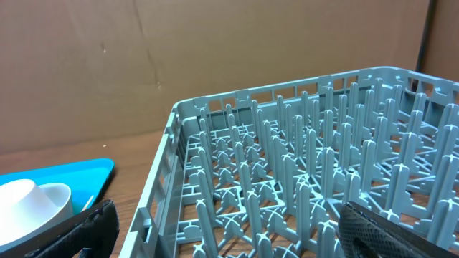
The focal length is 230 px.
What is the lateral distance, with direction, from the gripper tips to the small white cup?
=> left: 0.261 m
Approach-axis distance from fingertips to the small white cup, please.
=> 0.167 m
